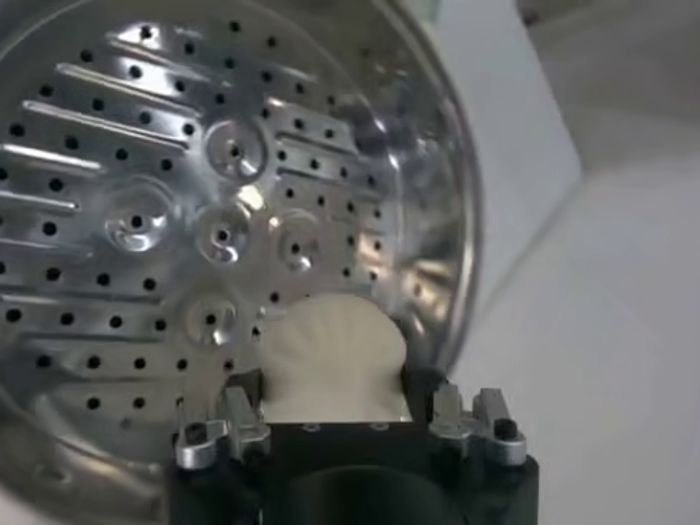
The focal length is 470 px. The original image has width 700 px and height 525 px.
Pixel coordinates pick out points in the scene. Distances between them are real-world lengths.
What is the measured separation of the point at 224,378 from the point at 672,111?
80.5cm

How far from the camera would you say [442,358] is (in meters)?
0.30

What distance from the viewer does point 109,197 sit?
0.24 metres

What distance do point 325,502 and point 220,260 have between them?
0.19 metres

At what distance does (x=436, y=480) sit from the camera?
0.14 m

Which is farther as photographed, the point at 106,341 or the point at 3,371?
the point at 106,341

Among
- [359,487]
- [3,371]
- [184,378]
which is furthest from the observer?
[184,378]

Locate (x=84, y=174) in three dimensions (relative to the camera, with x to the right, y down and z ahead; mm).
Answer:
(-140, -46, 237)

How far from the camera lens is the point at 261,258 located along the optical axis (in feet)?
0.98

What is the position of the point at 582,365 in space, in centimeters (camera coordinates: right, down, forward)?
(24.3, 10.9, 50.9)

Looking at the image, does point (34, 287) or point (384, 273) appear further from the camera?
point (384, 273)

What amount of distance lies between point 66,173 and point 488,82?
0.54 m

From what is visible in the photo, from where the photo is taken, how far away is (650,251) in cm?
57.7

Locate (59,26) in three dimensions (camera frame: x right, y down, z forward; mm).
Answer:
(-143, -116, 220)

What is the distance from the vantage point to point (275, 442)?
150 mm

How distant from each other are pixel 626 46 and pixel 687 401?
33.82 inches

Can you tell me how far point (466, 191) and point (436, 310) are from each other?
80mm

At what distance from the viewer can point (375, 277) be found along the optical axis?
34.9 cm

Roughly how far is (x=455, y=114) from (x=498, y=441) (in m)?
0.20

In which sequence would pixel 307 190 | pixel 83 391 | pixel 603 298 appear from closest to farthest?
pixel 83 391 < pixel 307 190 < pixel 603 298

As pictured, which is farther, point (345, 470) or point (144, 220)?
point (144, 220)

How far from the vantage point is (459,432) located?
157mm

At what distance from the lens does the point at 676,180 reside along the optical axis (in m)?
0.65
